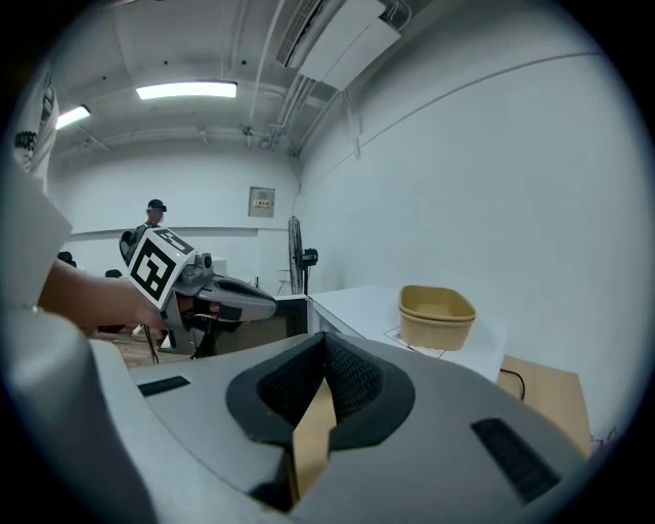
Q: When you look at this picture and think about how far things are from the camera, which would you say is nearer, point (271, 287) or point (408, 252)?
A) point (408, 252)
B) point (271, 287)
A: A
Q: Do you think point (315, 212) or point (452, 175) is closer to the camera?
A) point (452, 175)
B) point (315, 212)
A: A
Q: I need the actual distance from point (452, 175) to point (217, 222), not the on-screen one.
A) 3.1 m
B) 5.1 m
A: A
